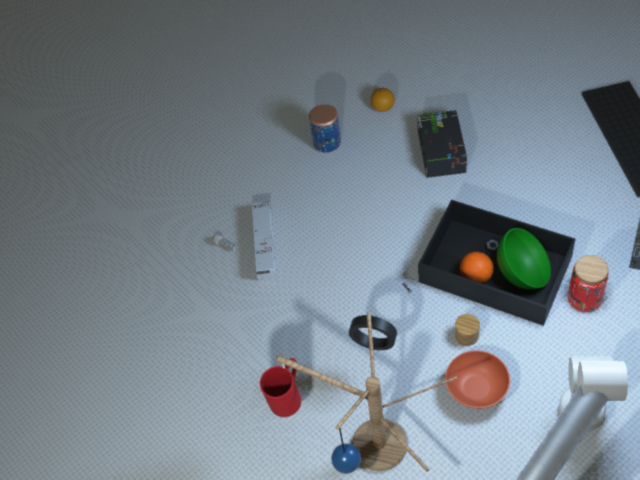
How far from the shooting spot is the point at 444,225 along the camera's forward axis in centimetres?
227.1

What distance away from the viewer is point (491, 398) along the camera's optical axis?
6.696 feet

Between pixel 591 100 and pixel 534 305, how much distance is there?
68.3 centimetres

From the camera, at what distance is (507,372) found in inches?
80.02

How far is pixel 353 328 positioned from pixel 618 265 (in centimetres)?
67.2

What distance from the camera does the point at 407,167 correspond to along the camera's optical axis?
244.1cm

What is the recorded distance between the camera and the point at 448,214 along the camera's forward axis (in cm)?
227.3

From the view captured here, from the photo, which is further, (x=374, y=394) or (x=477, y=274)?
(x=477, y=274)

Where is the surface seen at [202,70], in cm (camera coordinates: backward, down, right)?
(-271.9, -47.8, -33.1)

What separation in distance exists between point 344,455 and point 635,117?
1.213 meters

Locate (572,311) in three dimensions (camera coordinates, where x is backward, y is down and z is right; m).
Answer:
(-2.153, 0.160, 0.563)

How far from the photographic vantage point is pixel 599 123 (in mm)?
2448

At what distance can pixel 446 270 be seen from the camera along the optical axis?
224.6cm

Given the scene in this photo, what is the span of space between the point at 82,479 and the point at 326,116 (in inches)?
40.92

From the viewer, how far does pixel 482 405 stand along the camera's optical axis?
2026 mm

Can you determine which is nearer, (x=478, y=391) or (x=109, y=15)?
(x=478, y=391)
